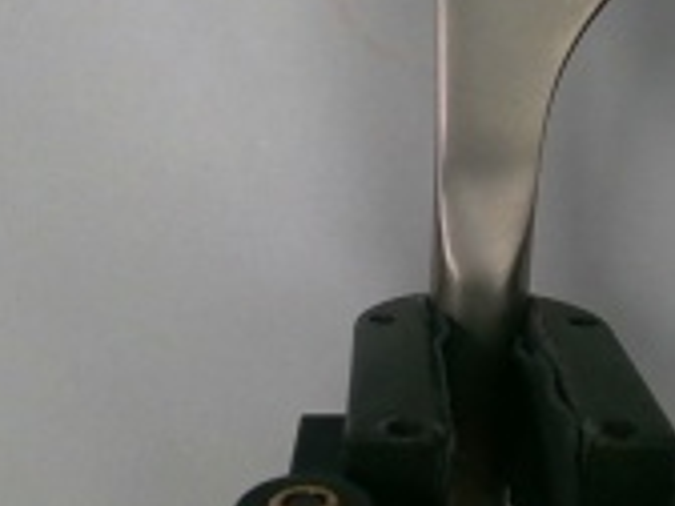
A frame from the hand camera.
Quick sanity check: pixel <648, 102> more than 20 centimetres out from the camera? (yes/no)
no
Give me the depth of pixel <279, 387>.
about 12.9 centimetres
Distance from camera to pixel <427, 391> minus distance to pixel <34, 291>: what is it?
about -5.5 centimetres
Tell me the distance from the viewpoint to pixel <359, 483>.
about 7.1 centimetres
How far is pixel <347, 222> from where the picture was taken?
about 12.7 centimetres
